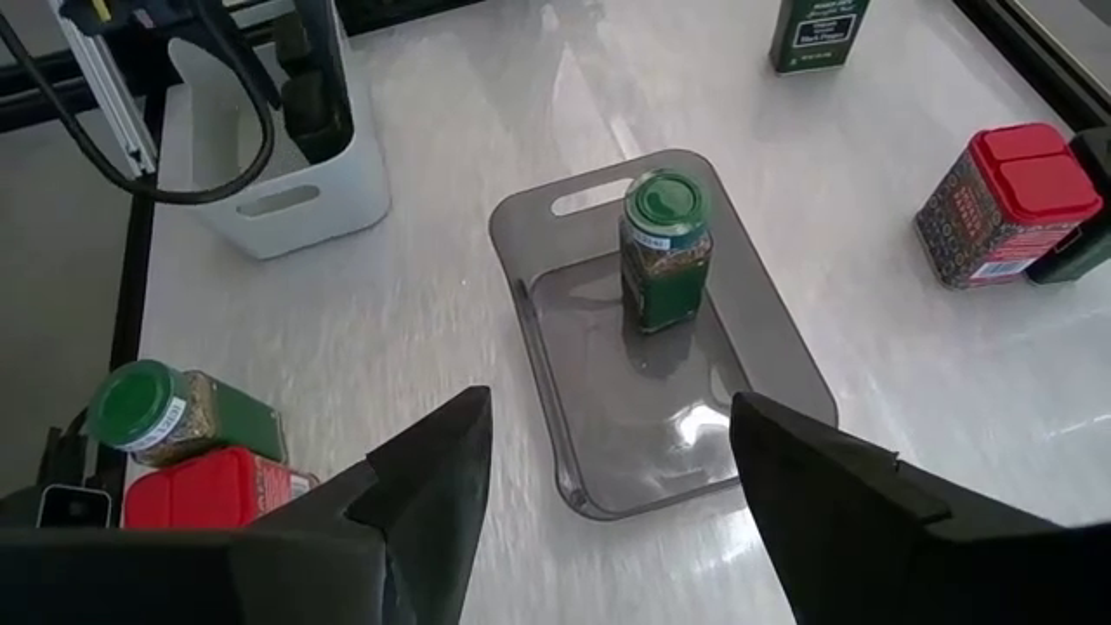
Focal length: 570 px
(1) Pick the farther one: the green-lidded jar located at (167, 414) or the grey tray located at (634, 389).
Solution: grey tray
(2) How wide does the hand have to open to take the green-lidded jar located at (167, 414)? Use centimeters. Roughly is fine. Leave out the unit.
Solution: 5
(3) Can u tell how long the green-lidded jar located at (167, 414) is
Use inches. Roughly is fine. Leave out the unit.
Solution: 4
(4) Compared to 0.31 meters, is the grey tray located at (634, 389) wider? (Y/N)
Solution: N
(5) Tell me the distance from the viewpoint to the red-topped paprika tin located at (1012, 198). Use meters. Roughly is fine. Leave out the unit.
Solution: 0.31
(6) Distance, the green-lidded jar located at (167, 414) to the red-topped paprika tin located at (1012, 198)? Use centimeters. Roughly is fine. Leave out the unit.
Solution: 46
